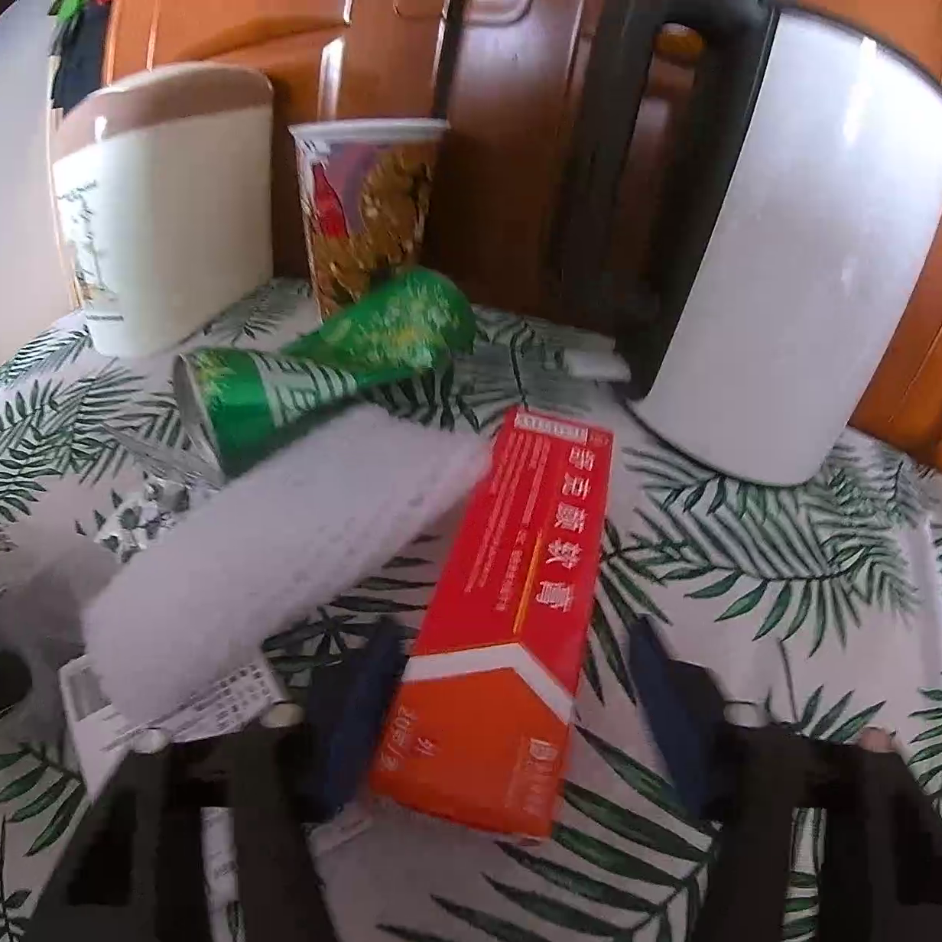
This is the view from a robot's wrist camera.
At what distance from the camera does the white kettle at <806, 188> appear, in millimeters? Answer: 123
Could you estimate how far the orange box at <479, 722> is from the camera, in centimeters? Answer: 9.5
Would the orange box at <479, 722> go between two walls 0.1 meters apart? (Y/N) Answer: Y
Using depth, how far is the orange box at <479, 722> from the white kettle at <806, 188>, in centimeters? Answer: 21.0
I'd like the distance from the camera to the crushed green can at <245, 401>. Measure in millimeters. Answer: 141
